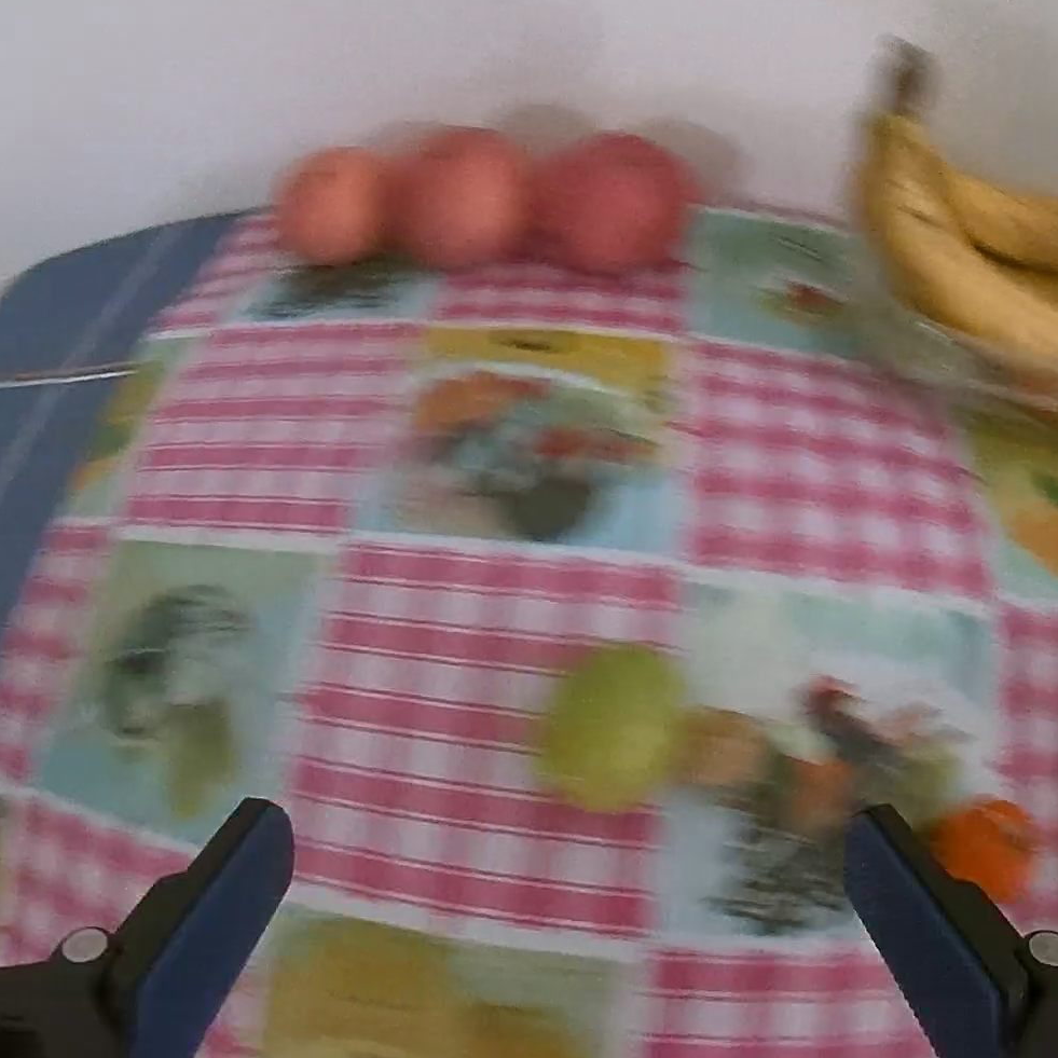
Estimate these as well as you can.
(1) Viewed from the camera, which direction does the green fruit seen at [613, 719] move if it trades places with the orange seen at [984, 841]: left or right?
Solution: Right.
(2) To blur out the orange seen at [984, 841] for privacy, which half of the image can stay sharp, right or left?
Solution: Left.
